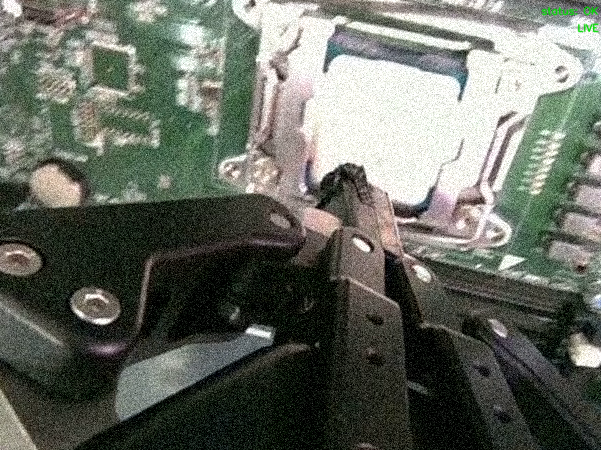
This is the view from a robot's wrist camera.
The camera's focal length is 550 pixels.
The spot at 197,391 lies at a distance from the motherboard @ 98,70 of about 14.9 centimeters.
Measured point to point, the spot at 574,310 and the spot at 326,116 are 10.9 centimeters apart.
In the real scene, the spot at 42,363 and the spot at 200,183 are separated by 13.8 centimeters, point to point.
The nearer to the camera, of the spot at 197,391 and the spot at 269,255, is the spot at 197,391.
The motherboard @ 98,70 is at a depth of 18.9 centimeters.
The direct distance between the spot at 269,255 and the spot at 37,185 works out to 13.8 centimeters.
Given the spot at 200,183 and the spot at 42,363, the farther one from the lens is the spot at 200,183.
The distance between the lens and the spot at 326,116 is 17.2 centimeters.
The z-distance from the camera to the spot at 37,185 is 21.0 centimeters.
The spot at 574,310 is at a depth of 18.6 centimeters.
